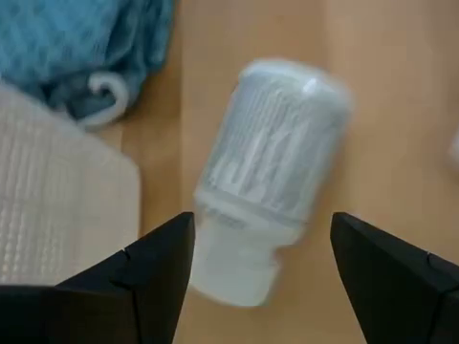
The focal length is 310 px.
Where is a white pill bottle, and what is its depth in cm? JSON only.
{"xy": [266, 172], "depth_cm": 11.5}
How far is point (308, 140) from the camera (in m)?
0.116
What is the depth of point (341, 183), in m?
0.152
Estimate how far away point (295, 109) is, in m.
0.115
